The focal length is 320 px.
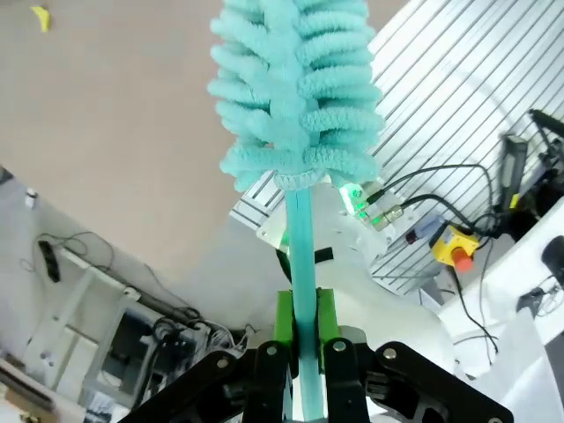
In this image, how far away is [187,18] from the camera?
309 mm

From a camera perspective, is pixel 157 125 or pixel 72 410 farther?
pixel 72 410

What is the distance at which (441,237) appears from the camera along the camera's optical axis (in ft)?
2.019

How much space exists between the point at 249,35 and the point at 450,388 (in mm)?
137

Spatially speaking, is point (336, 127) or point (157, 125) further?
point (157, 125)

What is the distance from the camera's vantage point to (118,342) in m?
1.716

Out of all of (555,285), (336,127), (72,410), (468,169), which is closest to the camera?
(336,127)

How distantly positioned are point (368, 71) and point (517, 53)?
57.2 centimetres

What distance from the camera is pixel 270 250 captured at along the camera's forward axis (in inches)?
62.91

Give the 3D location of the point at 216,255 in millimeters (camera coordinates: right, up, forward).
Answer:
(-355, -197, 1626)

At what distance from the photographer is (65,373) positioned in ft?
6.831

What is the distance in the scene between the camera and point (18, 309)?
2137mm

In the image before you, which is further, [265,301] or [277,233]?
[265,301]

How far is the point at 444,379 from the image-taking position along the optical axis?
0.086 metres

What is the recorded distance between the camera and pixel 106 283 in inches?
70.94

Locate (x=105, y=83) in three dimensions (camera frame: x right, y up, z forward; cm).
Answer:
(-23.5, 17.5, 34.7)

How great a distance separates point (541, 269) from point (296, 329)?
29.02 inches

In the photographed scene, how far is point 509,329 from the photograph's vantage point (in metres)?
0.516

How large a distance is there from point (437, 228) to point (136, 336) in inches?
67.00

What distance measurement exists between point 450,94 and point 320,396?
536 millimetres

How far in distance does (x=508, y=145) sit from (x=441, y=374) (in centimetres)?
60.1

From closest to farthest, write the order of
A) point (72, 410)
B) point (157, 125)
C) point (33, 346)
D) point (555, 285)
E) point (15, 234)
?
point (157, 125) → point (555, 285) → point (72, 410) → point (15, 234) → point (33, 346)

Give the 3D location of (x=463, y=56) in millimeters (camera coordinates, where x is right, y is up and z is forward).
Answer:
(308, 277, 444)
